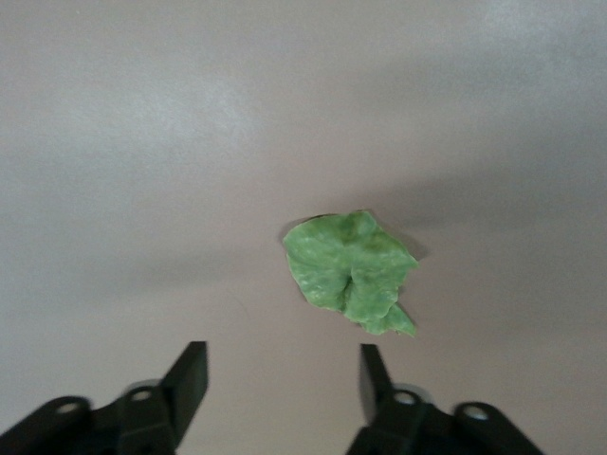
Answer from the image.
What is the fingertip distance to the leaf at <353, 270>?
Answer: Straight-line range from the fingertips to the leaf at <353, 270>: 155 millimetres.
